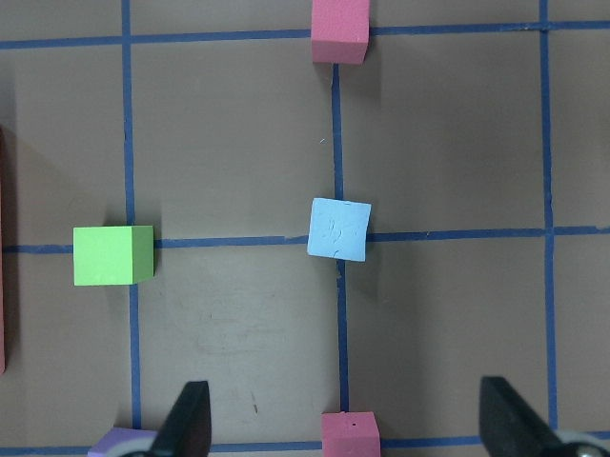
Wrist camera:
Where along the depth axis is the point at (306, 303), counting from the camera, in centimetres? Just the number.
51.3
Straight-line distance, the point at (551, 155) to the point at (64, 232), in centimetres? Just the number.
57.2
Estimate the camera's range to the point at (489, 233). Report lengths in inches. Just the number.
20.1
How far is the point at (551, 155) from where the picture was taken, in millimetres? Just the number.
510
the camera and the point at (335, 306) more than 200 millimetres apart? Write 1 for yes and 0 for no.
1
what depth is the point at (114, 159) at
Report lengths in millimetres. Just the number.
514
